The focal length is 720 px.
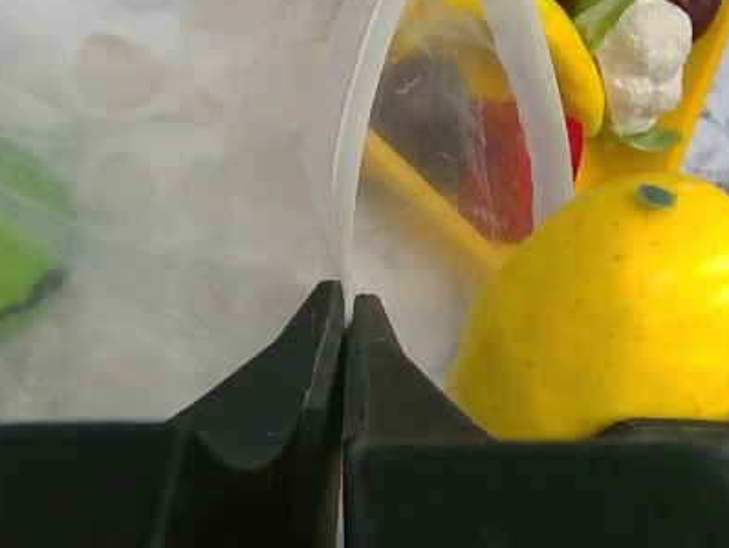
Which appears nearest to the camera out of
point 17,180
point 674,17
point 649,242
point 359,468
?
point 359,468

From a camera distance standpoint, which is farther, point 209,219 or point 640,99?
point 640,99

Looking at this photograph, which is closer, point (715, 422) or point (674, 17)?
point (715, 422)

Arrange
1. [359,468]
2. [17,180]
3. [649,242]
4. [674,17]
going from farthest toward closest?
[674,17]
[17,180]
[649,242]
[359,468]

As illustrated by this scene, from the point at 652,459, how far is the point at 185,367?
1.029 feet

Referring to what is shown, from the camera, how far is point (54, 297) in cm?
32.0

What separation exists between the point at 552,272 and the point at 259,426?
0.08 metres

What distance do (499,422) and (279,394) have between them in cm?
6.7

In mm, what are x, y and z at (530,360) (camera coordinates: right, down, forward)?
(32, 17, 141)

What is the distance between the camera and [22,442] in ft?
0.11

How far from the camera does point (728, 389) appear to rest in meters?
0.13

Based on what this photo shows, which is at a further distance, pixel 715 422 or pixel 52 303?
pixel 52 303

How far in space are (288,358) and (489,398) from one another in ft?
0.19

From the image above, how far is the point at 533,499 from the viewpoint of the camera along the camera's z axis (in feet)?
0.11

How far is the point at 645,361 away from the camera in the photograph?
0.13 m

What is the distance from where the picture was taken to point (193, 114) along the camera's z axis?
1.147 ft

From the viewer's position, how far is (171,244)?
0.34 m

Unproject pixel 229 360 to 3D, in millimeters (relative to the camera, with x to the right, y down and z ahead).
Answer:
(-62, 39, 334)

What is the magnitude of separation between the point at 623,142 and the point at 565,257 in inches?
16.31

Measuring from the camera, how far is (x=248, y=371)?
0.10 metres

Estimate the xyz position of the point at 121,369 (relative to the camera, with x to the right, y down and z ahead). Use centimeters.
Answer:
(-10.8, 4.2, 32.5)

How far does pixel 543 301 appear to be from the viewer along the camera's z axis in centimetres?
14.1

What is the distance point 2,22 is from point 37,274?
0.385ft
